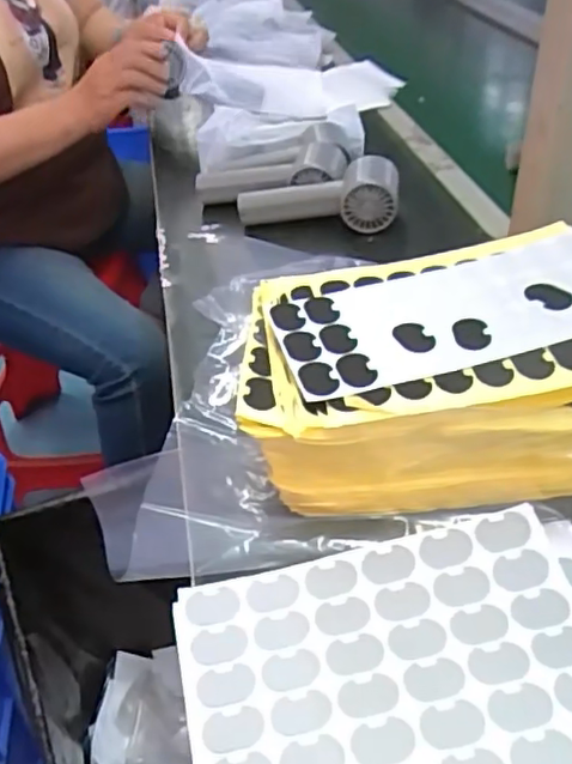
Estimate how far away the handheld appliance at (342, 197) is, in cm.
71.7
